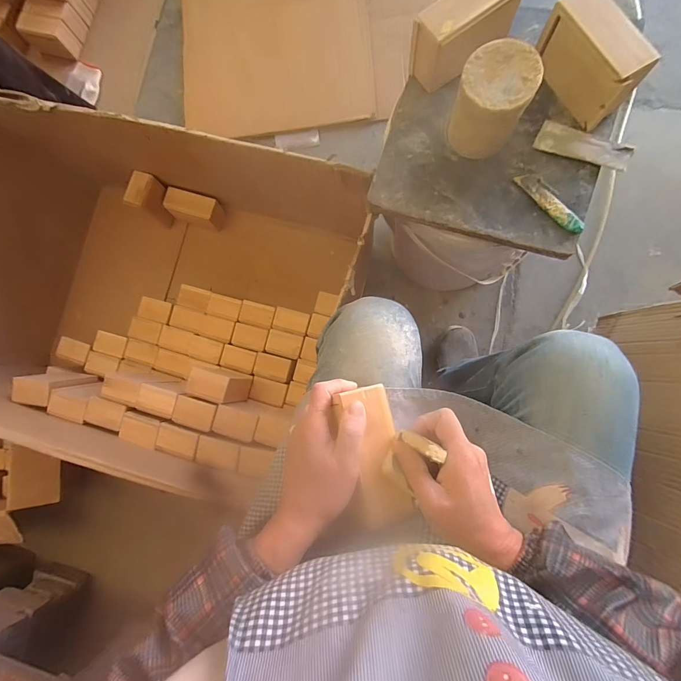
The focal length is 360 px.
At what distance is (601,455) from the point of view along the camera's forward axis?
0.363 metres

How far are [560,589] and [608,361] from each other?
0.228 metres

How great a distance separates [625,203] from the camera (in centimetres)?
81.0

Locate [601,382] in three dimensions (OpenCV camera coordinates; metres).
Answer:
(0.264, 0.044, 0.372)

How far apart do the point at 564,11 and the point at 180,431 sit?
788 millimetres

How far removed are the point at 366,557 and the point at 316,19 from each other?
1212 mm

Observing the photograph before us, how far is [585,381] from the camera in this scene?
37.7cm

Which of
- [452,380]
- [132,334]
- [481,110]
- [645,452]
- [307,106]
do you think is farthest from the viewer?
[307,106]

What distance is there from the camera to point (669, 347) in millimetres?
533

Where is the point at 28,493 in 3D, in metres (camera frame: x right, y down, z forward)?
(-0.665, 0.326, 0.716)

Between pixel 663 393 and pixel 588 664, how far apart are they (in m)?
0.472

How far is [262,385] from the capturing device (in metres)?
0.744

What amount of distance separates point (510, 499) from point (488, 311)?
1.724 ft

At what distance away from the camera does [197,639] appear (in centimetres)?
24.6

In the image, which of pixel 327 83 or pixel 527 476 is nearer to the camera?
pixel 527 476

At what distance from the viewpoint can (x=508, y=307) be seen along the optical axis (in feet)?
2.695

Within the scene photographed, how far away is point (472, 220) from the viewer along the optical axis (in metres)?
0.481

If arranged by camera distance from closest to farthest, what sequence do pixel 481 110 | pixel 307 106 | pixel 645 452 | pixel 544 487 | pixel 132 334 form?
pixel 544 487 → pixel 481 110 → pixel 645 452 → pixel 132 334 → pixel 307 106

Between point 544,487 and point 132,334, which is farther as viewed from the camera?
point 132,334

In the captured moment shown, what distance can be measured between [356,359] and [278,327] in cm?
37.8

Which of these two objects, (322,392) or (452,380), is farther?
(452,380)

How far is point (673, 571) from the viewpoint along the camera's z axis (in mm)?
427

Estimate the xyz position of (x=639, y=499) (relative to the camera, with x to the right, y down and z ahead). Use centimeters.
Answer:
(40.3, 21.7, 49.0)
